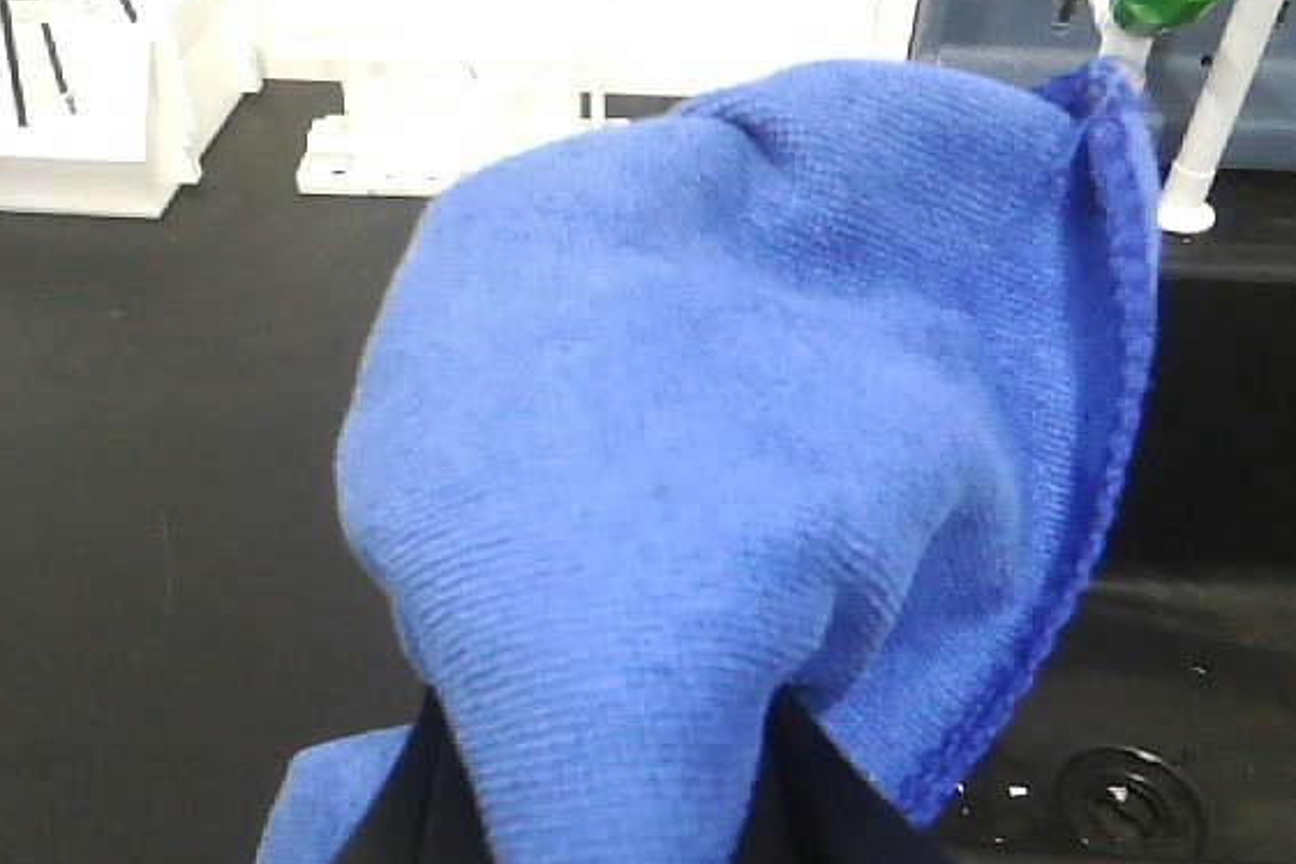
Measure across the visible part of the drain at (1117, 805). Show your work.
Real span ≈ 8.8 cm
Endpoints: (1059, 805), (1200, 805)
Span in pixels = 1200 − 1059 = 141 px
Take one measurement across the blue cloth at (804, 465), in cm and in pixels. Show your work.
Real span ≈ 8.9 cm
Endpoints: (656, 119), (948, 801)
Span in pixels = √((948 − 656)² + (801 − 119)²) = 742 px
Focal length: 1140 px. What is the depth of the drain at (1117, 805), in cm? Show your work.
Distance from the camera = focal length × real span ÷ span in pixels = 1140 × 8.8 ÷ 141 = 71.1 cm
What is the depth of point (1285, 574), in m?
0.83
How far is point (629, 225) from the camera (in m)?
0.11
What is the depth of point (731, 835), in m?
0.09
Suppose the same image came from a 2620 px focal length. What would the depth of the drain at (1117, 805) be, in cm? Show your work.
Distance from the camera = focal length × real span ÷ span in pixels = 2620 × 8.8 ÷ 141 = 163.5 cm
